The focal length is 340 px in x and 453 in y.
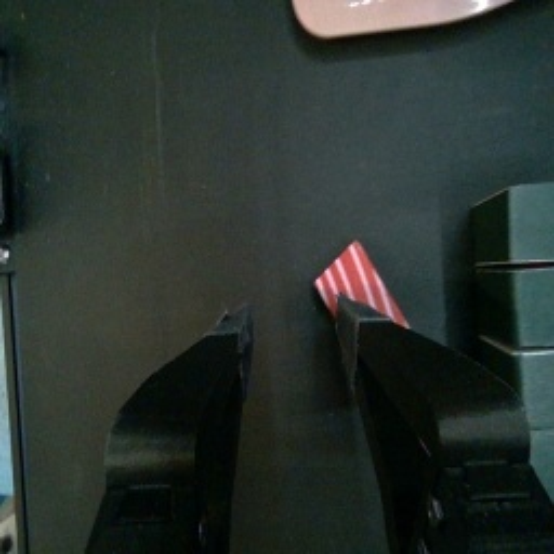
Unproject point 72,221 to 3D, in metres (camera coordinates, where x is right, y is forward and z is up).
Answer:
(-0.114, 0.187, 0.022)

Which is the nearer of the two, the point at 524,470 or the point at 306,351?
the point at 524,470

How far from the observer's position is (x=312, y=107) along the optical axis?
0.545 feet

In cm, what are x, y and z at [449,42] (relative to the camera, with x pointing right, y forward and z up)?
(7.9, 15.6, 8.1)

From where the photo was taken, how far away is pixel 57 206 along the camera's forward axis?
0.188 metres

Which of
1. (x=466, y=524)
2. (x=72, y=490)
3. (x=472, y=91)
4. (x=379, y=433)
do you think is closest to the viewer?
(x=466, y=524)

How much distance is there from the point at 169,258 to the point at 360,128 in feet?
0.350

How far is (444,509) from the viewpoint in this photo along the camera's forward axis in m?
0.069

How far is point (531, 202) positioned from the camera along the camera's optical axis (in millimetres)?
119

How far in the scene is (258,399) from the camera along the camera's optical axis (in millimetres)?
165

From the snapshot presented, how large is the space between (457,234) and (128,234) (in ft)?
0.536

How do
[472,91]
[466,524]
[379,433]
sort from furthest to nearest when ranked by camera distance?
[472,91]
[379,433]
[466,524]

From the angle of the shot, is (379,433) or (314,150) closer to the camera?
(379,433)

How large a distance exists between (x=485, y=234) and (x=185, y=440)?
0.130 metres

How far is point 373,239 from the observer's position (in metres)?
0.159

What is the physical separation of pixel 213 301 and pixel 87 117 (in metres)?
0.107

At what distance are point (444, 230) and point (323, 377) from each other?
75mm

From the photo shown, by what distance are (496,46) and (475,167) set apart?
43 millimetres

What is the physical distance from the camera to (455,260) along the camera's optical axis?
5.99 inches

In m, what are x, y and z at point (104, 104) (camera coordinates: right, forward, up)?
(-0.096, 0.186, 0.070)

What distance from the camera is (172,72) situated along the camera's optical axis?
0.590 feet

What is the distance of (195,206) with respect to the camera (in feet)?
0.573

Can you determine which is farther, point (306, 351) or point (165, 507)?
point (306, 351)
